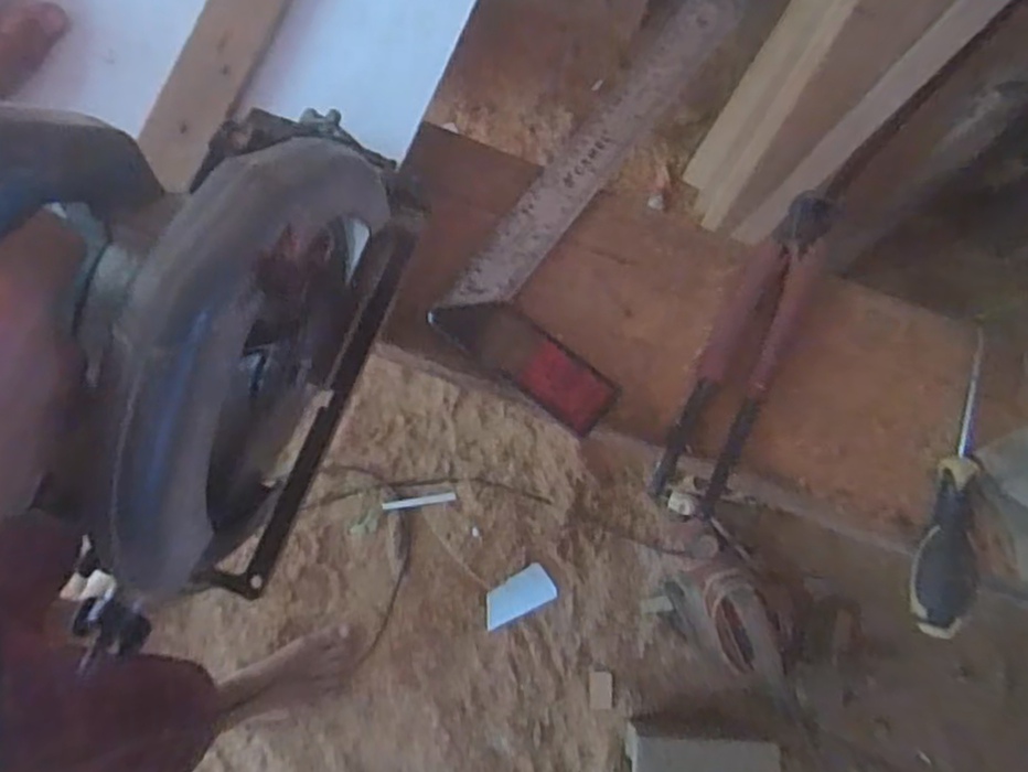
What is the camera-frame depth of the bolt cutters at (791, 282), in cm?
48.5
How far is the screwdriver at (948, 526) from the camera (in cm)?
46.9
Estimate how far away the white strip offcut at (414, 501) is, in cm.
117.4
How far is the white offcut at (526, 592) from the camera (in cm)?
115.7
